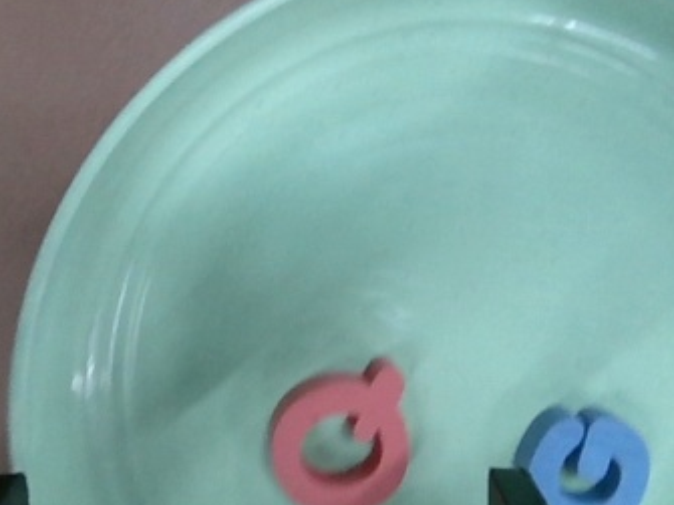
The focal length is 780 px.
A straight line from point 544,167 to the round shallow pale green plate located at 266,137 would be 2.6 in long.
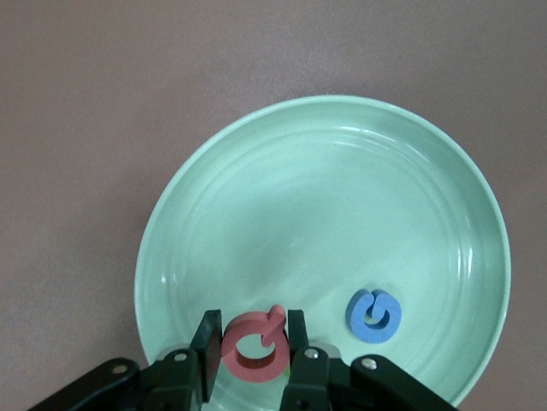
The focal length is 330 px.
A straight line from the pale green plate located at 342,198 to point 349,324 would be 2.9 in long.
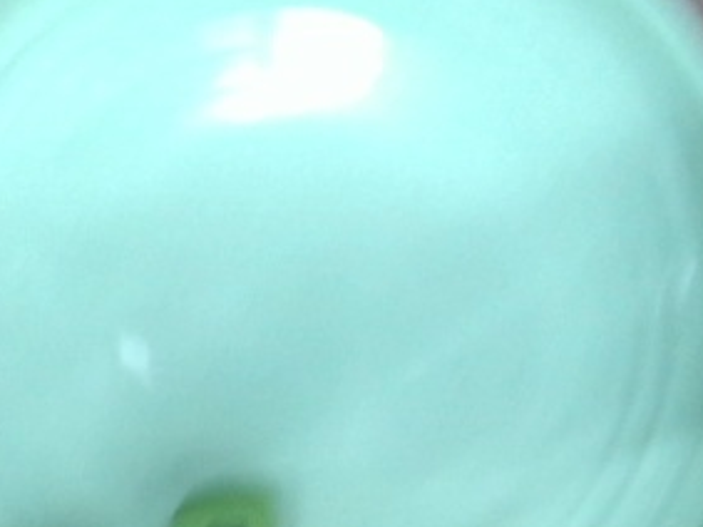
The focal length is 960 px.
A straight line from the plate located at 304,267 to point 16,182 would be 2.6 in long.
